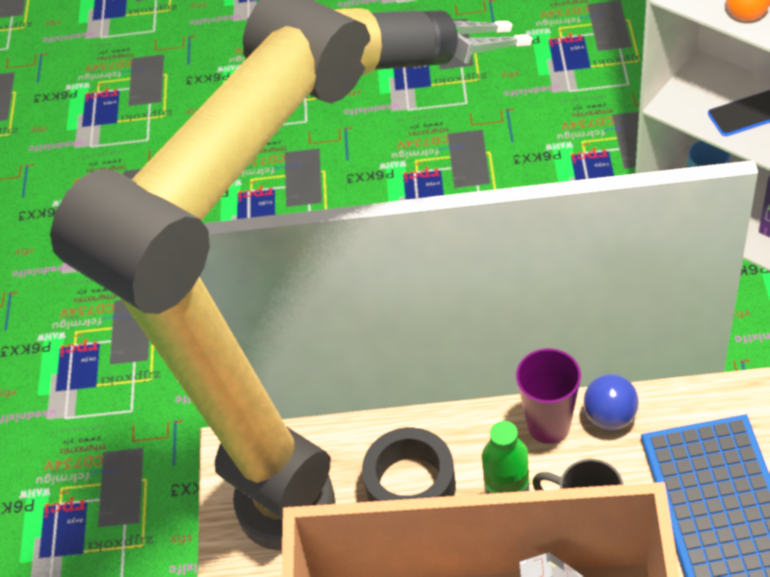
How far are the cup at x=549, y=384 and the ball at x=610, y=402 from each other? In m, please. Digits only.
0.08

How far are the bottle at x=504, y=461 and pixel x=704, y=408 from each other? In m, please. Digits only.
0.31

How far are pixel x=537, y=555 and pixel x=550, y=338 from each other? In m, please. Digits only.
0.52

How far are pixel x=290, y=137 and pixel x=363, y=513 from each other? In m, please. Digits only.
1.71

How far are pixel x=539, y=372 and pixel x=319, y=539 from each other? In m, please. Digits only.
0.34

